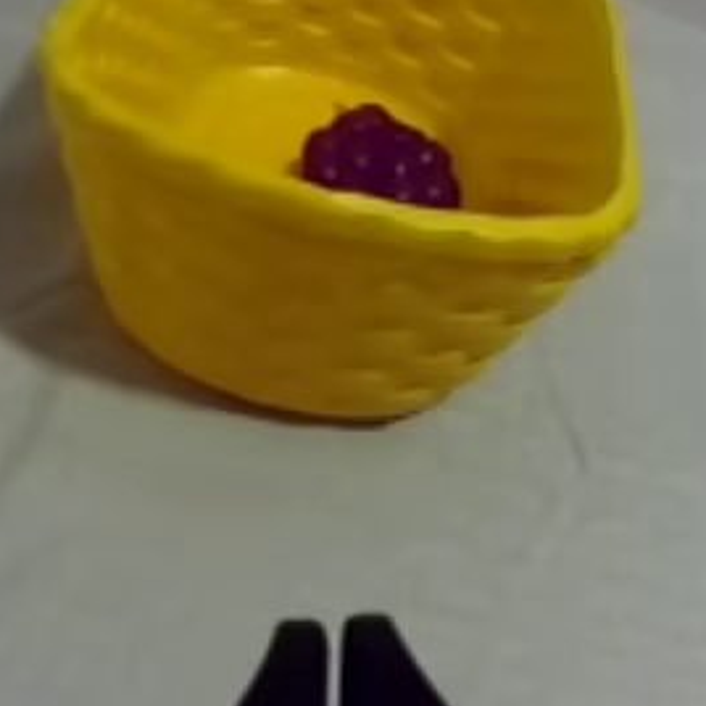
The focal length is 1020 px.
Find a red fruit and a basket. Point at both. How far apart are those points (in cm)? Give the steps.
Red fruit: at (370, 154), depth: about 37.3 cm
Basket: at (259, 17), depth: about 45.1 cm
Offset in the image plane: about 9.9 cm
Depth offset = 45.1 - 37.3 = 7.8 cm
Total distance = sqrt(offset in the image plane^2 + depth offset^2) = sqrt(9.9^2 + 7.8^2) = 12.6 cm
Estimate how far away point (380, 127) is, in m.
0.38
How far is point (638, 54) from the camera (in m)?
0.59
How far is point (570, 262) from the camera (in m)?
0.29
